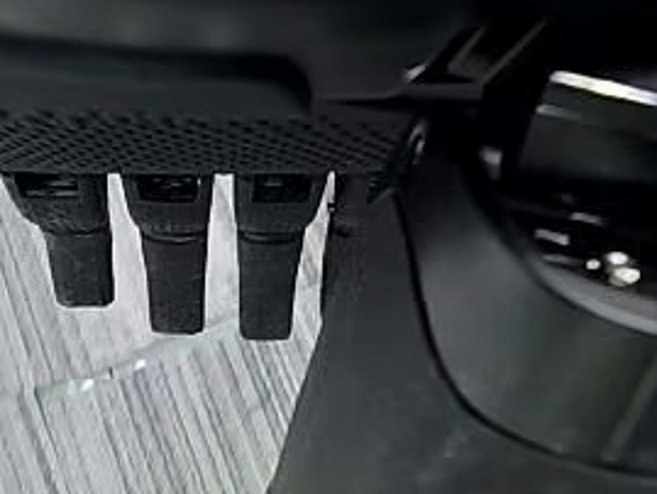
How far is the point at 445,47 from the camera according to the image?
58 mm

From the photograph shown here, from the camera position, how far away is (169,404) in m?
0.629

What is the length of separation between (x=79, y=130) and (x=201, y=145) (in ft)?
0.042

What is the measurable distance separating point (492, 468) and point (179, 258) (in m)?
0.106

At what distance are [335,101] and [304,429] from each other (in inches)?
1.29

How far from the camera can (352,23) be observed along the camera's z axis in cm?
5.6

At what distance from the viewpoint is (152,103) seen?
64mm

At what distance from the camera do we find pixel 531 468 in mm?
59

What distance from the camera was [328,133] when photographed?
0.073 metres

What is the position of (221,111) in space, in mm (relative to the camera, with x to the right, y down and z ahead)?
(-10, -12, 66)

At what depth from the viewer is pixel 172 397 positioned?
2.070 feet

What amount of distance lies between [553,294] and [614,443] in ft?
0.042

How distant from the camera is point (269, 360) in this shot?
0.631m

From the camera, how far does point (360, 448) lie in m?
0.066

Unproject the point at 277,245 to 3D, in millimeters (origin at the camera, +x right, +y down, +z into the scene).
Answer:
(-10, 0, 146)

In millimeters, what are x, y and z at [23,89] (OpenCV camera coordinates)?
(-26, -13, 61)

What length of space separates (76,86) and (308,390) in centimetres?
3.7

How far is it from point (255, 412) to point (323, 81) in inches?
23.03
